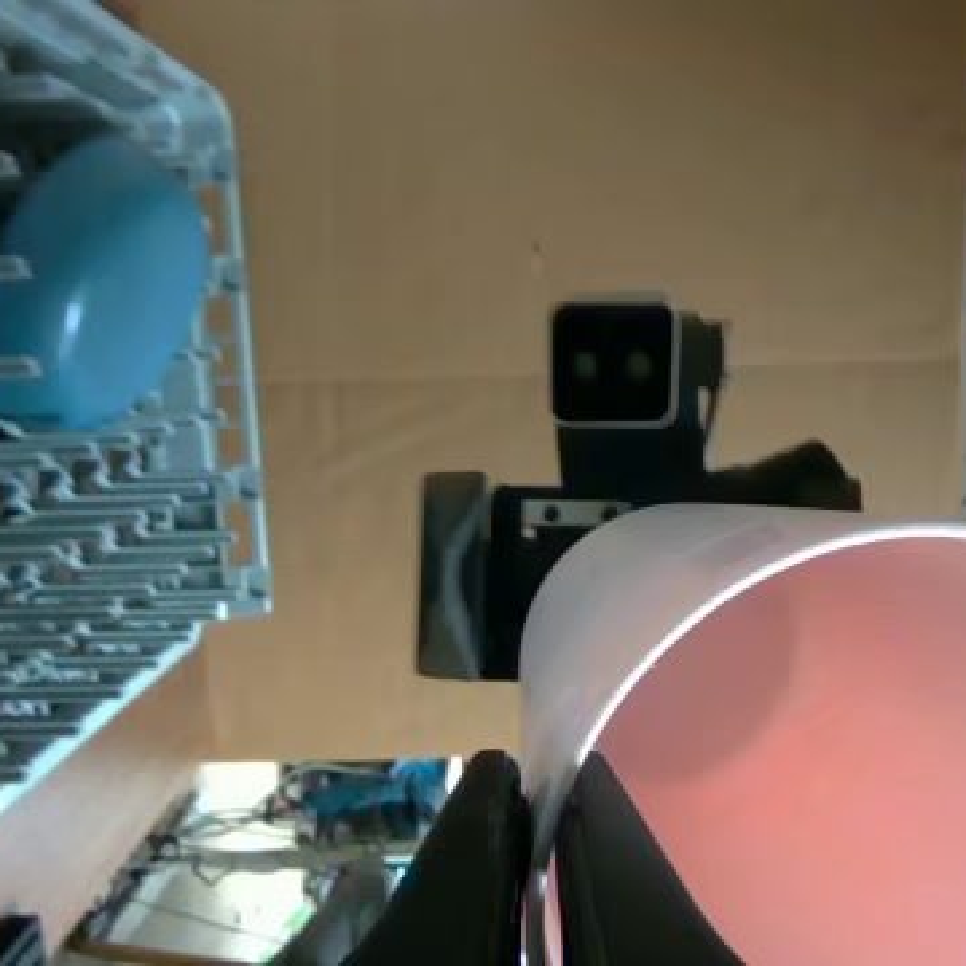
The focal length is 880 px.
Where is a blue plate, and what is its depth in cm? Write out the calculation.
Pixel: (105, 226)
Edges: (36, 424), (151, 156)
Apparent size = sqrt((151 - 36)^2 + (424 - 156)^2) = 292 px
Physical size ≈ 18.2 cm
Distance from the camera = focal length * physical size / apparent size = 880 * 18.2 / 292 = 54.8 cm
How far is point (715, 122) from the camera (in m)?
0.800
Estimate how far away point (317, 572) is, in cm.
89.3
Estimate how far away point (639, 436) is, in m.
0.291
